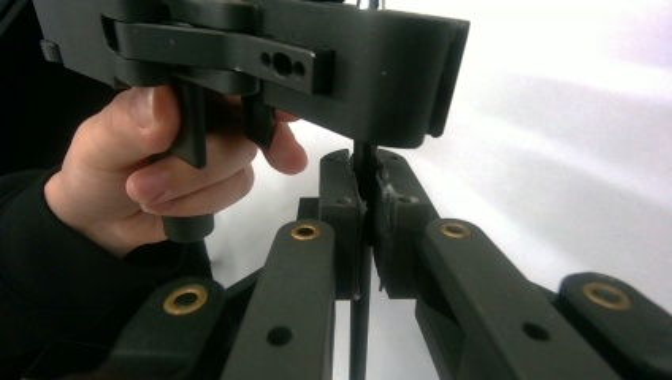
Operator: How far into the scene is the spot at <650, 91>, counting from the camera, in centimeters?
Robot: 14.4 cm.
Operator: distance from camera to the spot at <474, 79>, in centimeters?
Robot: 21.8 cm.
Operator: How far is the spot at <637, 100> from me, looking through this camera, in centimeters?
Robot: 14.5 cm.
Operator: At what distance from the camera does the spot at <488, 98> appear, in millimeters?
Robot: 201 mm.
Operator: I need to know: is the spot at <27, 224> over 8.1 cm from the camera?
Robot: Yes.
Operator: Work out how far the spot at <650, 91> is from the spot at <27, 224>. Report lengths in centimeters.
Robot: 30.1 cm.
